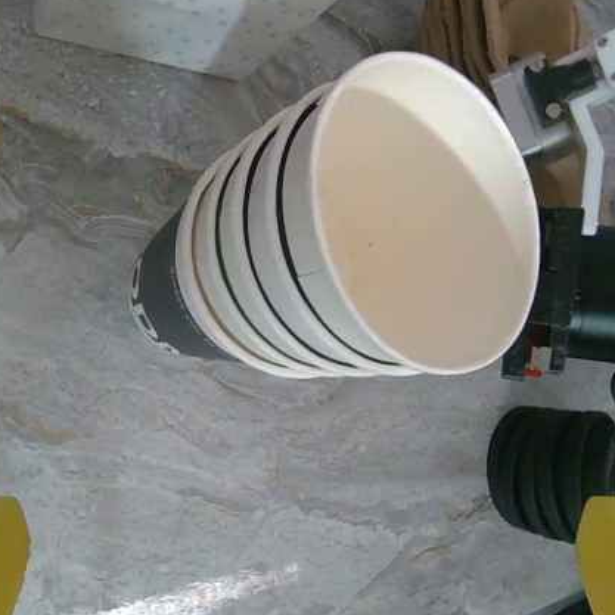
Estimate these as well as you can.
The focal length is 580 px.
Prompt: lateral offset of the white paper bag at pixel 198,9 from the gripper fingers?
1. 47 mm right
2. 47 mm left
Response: 2

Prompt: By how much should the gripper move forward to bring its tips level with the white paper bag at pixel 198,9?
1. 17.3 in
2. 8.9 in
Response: 2

